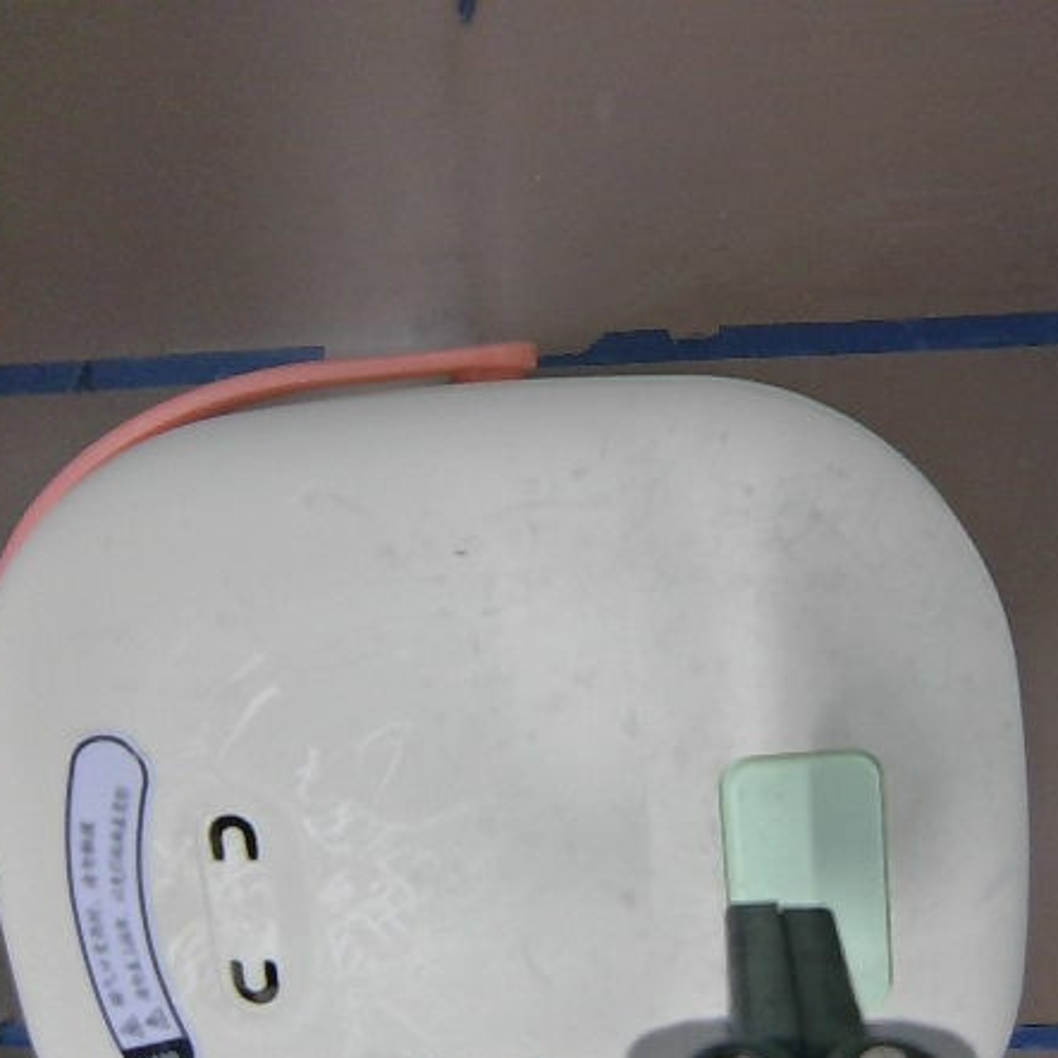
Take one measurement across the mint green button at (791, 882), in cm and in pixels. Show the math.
Physical span ≈ 2.6 cm
Opposite edges: (726, 886), (885, 877)
Span in pixels = sqrt((885 - 726)^2 + (886 - 877)^2) = 159 px
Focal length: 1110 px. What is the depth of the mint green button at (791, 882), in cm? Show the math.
Distance from the camera = focal length * physical span / span in pixels = 1110 * 2.6 / 159 = 18.2 cm
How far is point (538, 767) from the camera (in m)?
0.178
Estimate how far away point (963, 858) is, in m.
0.181
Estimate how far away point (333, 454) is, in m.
0.180
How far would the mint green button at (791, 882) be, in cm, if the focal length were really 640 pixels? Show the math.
Distance from the camera = focal length * physical span / span in pixels = 640 * 2.6 / 159 = 10.5 cm
